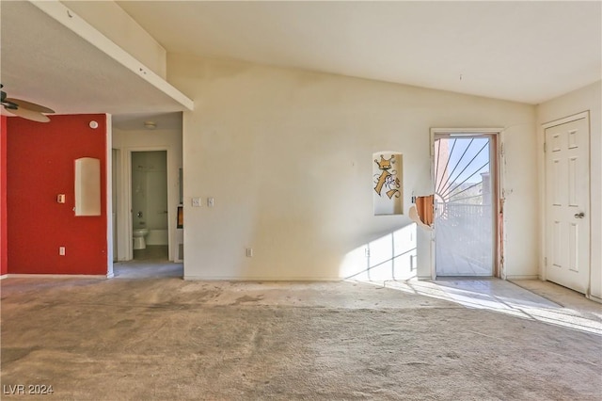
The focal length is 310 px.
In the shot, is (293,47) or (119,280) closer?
(293,47)

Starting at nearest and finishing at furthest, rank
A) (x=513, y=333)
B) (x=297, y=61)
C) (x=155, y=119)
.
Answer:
(x=513, y=333)
(x=297, y=61)
(x=155, y=119)

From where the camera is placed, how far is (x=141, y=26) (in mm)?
3637

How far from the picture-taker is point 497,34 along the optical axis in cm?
269

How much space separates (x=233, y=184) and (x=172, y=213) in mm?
1921

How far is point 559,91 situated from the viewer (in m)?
3.65

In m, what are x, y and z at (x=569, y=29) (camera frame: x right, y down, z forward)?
(2.15, -1.37, 2.47)

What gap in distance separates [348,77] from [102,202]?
401 cm

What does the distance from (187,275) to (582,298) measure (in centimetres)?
486

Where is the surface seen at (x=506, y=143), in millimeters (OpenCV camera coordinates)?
(2811, -778, 4215)

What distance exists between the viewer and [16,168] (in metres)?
4.60

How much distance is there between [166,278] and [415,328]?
345 centimetres

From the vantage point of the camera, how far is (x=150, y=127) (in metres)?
5.29

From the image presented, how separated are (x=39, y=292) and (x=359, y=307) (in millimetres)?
3935

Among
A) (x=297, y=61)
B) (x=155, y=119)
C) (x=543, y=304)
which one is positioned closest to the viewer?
(x=543, y=304)

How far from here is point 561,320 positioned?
2879mm

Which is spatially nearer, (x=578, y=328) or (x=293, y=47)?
(x=578, y=328)

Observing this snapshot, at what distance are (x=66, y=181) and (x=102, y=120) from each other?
106 centimetres

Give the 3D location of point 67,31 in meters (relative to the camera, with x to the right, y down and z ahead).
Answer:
(-1.71, -1.24, 2.26)

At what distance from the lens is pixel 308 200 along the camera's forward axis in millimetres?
4293

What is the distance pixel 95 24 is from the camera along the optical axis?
2.85 meters

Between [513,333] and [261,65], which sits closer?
[513,333]

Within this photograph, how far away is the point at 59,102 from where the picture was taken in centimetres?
391
